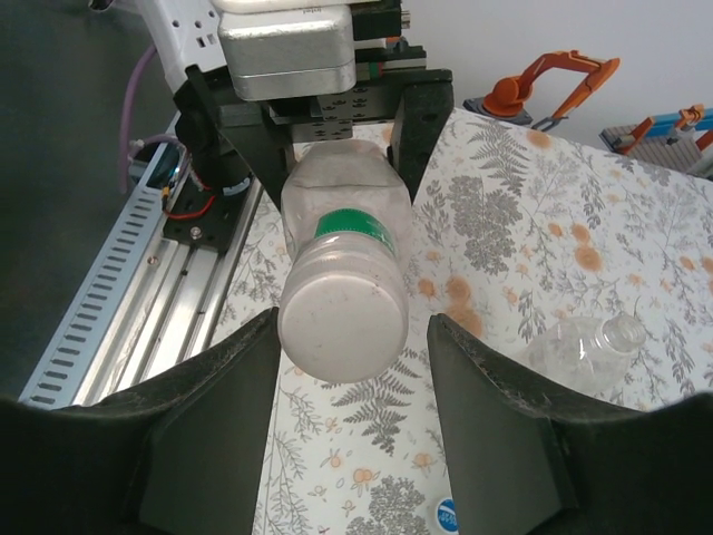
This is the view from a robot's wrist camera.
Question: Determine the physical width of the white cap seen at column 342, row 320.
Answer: About 3.7 cm

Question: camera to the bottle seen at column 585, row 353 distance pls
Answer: About 35.5 cm

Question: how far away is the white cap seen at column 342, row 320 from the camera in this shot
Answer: About 12.9 cm

